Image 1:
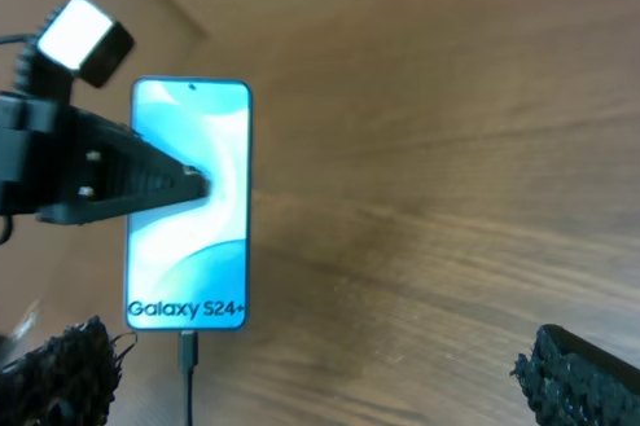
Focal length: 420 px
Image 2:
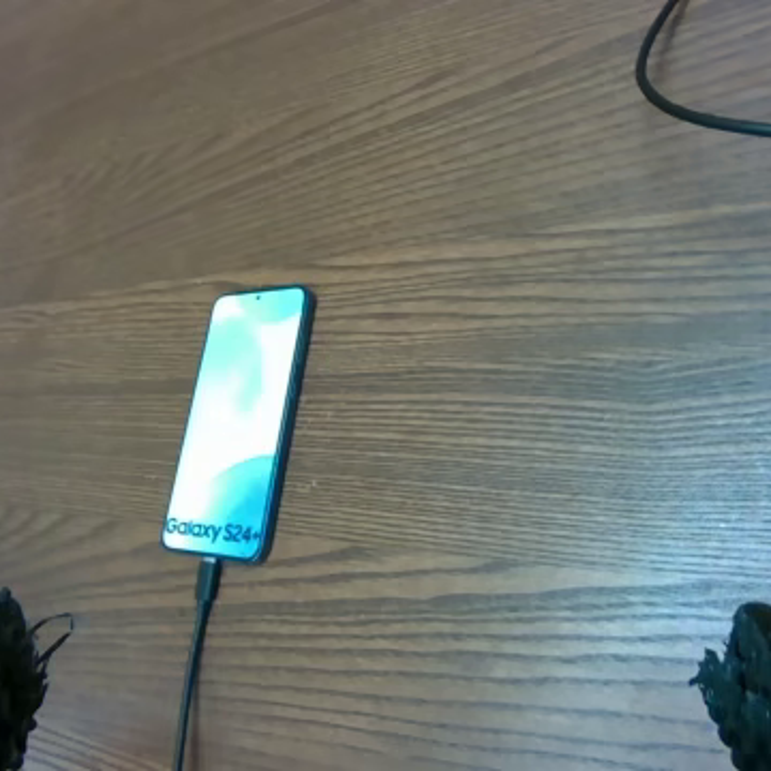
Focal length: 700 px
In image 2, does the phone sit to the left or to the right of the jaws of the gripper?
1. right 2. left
2
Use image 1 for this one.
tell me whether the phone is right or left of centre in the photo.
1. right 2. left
2
